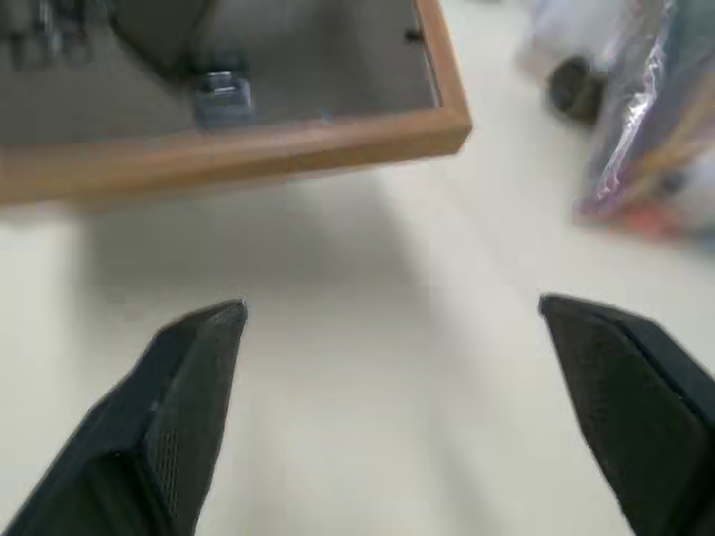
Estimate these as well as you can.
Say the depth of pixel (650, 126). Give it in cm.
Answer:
Close to 31.4 cm.
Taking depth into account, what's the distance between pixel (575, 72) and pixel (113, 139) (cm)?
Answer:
approx 40.7 cm
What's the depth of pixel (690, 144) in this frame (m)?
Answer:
Depth: 0.295 m.
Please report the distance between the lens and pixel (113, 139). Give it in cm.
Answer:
Approximately 14.5 cm.
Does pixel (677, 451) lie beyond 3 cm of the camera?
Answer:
Yes
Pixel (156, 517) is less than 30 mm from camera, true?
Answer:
No
